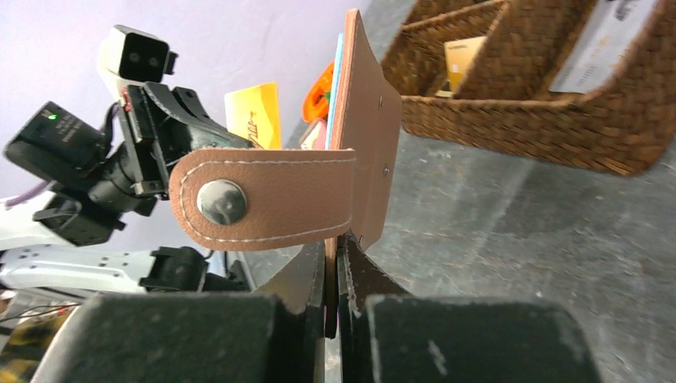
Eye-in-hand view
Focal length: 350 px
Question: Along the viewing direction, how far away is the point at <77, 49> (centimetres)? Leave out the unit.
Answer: 64.5

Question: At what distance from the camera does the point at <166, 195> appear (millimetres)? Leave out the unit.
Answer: 293

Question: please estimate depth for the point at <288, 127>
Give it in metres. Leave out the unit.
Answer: 0.845

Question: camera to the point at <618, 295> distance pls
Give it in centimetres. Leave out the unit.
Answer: 19.5

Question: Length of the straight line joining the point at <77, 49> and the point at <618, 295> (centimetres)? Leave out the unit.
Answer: 85.7

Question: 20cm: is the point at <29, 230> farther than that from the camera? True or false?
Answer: true

